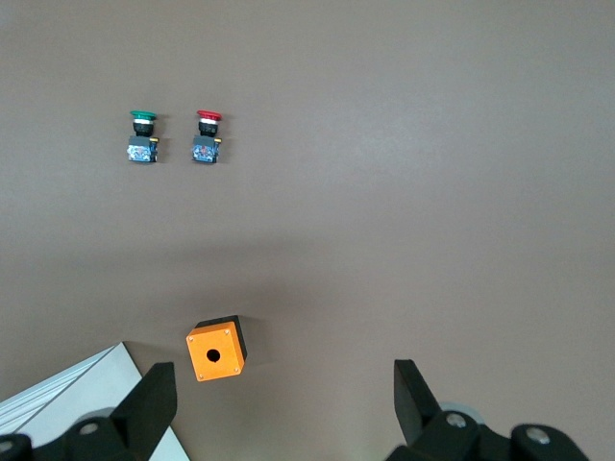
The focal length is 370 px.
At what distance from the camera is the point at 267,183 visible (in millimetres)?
613

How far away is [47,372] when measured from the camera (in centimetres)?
66.1

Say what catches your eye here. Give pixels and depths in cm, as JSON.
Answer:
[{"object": "orange box", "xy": [215, 351], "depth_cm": 59.7}]

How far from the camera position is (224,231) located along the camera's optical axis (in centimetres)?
62.5

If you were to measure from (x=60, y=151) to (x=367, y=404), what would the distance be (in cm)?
68.3

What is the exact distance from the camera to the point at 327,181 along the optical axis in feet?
2.002

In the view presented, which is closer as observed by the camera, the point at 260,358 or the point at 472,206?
the point at 472,206

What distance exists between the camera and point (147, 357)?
656 millimetres

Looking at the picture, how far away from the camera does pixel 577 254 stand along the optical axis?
618mm

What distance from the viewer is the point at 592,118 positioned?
0.588 meters

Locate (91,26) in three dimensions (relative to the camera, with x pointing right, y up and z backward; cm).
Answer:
(-34.5, 32.6, -58.3)

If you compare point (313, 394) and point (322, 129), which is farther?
point (313, 394)

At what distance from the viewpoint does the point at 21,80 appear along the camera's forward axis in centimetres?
59.6

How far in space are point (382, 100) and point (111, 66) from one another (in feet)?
1.436

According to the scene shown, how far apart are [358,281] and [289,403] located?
25.6 centimetres

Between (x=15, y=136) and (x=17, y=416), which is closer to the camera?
(x=17, y=416)

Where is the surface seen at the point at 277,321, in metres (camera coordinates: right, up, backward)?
(-0.056, -0.154, -0.644)

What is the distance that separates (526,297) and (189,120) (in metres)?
0.636
